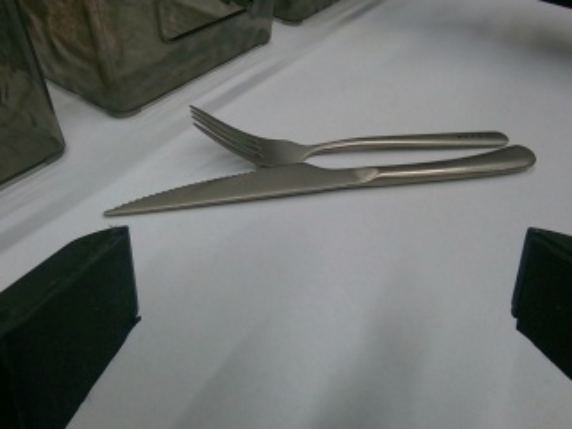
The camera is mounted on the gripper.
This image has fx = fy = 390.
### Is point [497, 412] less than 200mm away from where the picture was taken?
yes

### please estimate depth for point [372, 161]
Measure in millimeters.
213mm

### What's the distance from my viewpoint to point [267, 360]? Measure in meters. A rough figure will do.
0.13m

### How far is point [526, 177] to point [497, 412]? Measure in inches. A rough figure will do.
6in

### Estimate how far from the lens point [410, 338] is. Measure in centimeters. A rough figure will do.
14cm

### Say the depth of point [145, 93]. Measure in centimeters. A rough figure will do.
22cm

